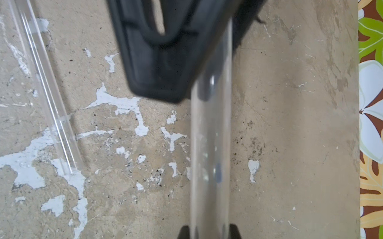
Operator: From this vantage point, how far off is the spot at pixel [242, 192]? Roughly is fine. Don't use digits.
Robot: Twenty-seven centimetres.
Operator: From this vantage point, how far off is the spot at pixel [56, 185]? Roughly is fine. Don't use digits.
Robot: Eighteen centimetres.
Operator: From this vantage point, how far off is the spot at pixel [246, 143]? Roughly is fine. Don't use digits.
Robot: Twenty-seven centimetres.
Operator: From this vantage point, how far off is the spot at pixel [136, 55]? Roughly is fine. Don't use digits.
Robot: Six centimetres.
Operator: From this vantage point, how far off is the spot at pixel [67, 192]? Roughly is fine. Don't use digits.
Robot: Eighteen centimetres.
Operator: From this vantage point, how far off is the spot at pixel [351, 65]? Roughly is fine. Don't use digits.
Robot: Forty-three centimetres.
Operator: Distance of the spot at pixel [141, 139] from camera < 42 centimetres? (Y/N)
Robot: Y.
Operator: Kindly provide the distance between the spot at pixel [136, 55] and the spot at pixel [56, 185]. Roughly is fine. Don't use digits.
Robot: Seventeen centimetres.
